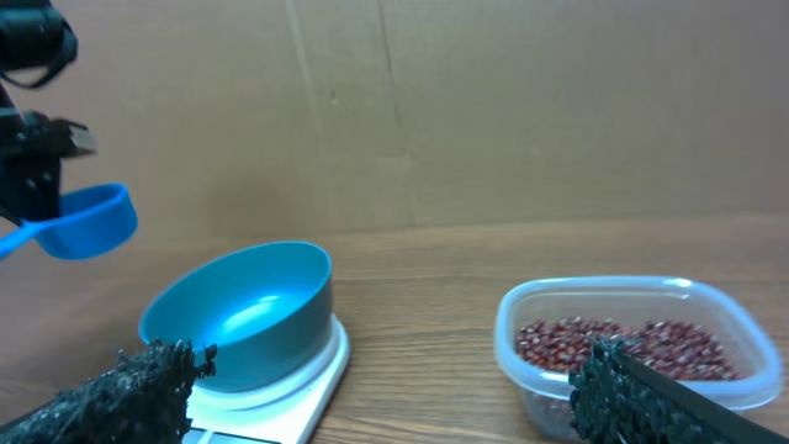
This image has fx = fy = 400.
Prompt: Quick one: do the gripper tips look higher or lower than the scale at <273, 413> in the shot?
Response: Higher

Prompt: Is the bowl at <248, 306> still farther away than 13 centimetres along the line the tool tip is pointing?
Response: Yes

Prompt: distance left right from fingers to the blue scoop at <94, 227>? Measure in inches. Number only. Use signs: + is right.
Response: -11.0

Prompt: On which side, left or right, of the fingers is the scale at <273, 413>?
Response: left

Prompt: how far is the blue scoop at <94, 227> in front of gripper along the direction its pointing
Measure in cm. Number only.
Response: 26.0

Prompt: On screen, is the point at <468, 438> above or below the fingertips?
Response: Below

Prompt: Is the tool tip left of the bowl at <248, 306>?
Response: No

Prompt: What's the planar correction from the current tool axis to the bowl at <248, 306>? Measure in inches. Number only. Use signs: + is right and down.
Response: [-6.1, 7.5]

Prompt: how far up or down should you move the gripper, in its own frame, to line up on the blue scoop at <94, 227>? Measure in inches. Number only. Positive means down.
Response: 3.5

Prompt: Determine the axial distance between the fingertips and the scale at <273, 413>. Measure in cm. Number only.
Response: 15.3

